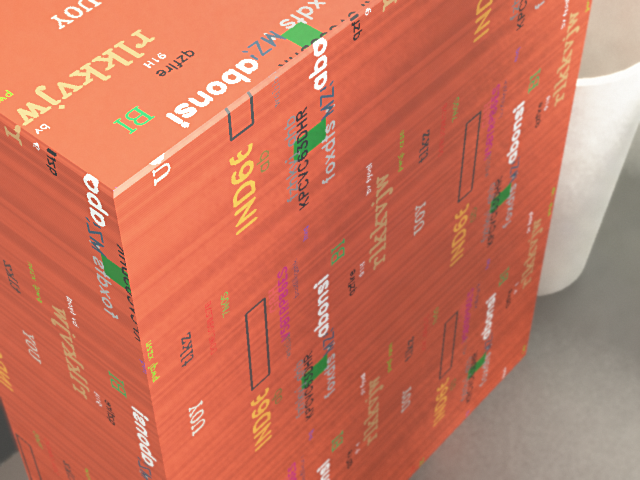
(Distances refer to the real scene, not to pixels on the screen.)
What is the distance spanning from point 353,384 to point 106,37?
0.13 m

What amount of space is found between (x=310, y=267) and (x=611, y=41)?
0.19 meters

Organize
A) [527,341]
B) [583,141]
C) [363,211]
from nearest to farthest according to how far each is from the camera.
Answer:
[363,211]
[583,141]
[527,341]

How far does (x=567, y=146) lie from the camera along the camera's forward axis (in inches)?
15.32

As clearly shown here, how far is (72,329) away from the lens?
25.7 cm

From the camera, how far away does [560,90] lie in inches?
13.29

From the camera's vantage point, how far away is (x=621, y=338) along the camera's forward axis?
44.2cm

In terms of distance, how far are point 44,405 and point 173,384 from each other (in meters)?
0.06

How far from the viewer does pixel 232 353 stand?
26.6 cm

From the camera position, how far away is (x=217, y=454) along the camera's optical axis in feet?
0.94

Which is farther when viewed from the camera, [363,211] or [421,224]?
[421,224]

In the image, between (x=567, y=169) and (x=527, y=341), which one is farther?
(x=527, y=341)

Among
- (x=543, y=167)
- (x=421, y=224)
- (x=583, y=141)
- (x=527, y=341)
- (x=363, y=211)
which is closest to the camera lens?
(x=363, y=211)

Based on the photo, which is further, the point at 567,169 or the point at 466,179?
the point at 567,169

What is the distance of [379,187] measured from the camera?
0.923ft

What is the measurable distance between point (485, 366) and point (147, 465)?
0.530 ft

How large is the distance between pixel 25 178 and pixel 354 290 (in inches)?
3.83

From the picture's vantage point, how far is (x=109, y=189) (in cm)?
20.7

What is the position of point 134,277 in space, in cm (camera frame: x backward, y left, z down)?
(-22.3, 3.3, 0.7)

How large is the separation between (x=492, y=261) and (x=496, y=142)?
5.3cm

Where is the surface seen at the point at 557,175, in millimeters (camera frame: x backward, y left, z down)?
(-370, -70, -19)

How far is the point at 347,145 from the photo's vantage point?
0.853 feet

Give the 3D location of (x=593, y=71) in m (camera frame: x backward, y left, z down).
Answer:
(-0.432, -0.095, -0.058)
